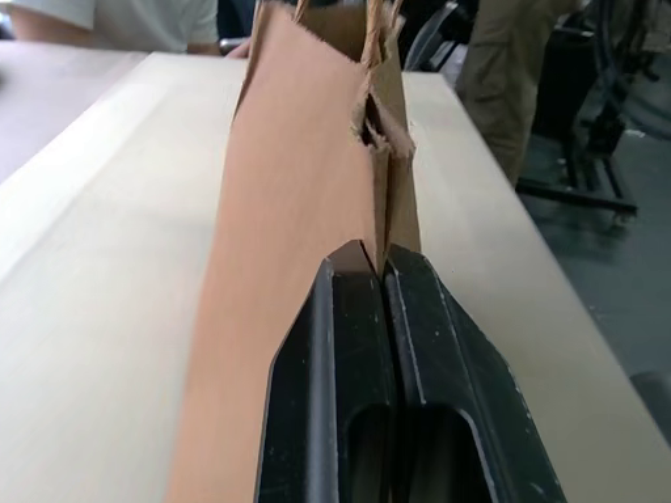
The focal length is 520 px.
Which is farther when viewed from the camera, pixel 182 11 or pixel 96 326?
pixel 182 11

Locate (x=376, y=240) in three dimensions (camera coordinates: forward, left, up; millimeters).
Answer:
(82, -7, 2)

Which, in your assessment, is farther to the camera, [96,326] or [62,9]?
[62,9]

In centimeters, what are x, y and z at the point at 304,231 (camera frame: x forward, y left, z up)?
(11.5, 0.7, 0.5)

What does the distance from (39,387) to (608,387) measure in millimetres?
241

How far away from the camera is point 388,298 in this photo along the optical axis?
7.5 cm

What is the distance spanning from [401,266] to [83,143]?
0.376m

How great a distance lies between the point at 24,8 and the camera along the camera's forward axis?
0.684m

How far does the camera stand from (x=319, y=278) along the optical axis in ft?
0.254

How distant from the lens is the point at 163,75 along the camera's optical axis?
0.537 meters

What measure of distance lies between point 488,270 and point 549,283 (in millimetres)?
34

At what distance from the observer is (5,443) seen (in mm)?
182

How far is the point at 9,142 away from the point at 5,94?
0.110m

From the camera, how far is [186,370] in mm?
217

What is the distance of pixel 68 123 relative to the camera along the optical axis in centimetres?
41.3

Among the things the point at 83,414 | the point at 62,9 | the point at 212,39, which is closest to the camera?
the point at 83,414

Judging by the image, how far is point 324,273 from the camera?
0.254ft

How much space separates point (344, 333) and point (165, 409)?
0.524ft

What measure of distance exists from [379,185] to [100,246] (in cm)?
23.9

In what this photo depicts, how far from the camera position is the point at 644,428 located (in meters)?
0.215

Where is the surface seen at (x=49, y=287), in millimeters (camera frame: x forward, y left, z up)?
(251, 140, -18)

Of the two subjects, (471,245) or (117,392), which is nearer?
(117,392)

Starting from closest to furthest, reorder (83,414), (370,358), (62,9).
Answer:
(370,358) → (83,414) → (62,9)
